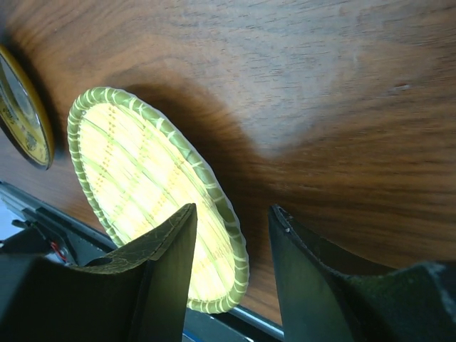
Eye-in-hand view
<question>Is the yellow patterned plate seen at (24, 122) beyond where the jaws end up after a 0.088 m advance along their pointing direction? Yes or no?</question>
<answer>yes</answer>
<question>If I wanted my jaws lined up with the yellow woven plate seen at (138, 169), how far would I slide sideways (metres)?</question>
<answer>0.065 m to the left</answer>
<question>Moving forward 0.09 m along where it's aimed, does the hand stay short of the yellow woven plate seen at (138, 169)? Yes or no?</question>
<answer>no</answer>
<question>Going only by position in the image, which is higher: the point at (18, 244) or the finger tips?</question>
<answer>the finger tips</answer>
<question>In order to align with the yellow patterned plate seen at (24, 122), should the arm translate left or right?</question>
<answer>left</answer>
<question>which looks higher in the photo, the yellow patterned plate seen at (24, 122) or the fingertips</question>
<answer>the yellow patterned plate seen at (24, 122)</answer>
